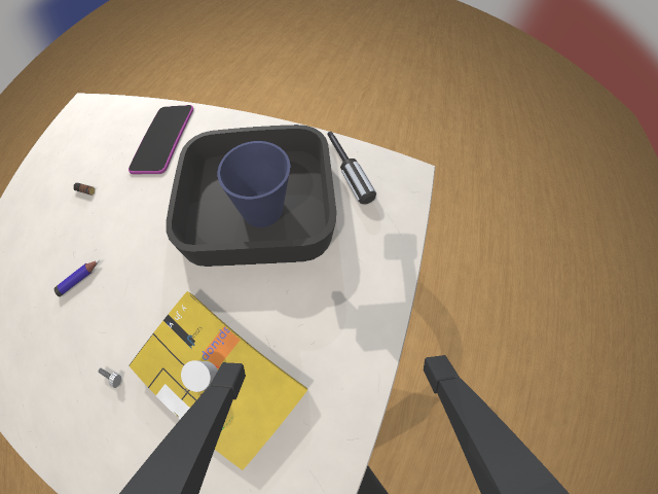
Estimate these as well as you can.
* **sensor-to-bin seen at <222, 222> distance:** 35.8 centimetres
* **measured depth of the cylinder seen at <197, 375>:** 23.7 centimetres
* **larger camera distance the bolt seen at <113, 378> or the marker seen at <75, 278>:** the marker
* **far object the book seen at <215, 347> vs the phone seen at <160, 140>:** the phone
